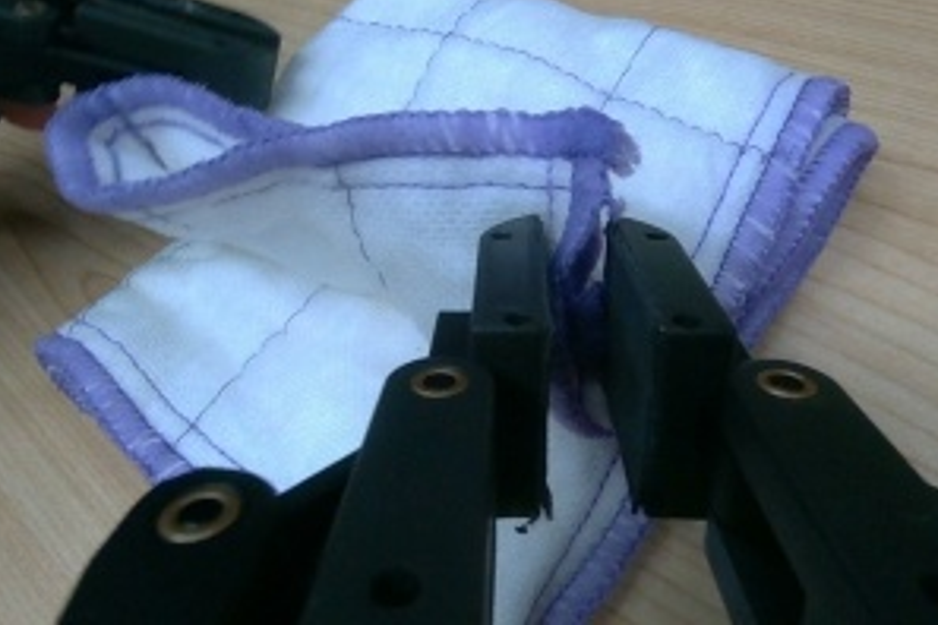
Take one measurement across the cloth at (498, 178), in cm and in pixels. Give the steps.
Actual size ~ 17.2 cm
Edge pixels: (90, 306), (822, 77)
Apparent size = sqrt((822 - 90)**2 + (306 - 77)**2) = 767 px
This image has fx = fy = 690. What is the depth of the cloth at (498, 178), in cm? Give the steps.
Distance from the camera = focal length * actual size / apparent size = 690 * 17.2 / 767 = 15.5 cm
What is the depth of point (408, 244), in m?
0.12
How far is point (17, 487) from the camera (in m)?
0.15
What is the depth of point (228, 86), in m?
0.15
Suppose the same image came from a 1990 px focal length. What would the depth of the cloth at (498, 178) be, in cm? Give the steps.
Distance from the camera = focal length * actual size / apparent size = 1990 * 17.2 / 767 = 44.6 cm
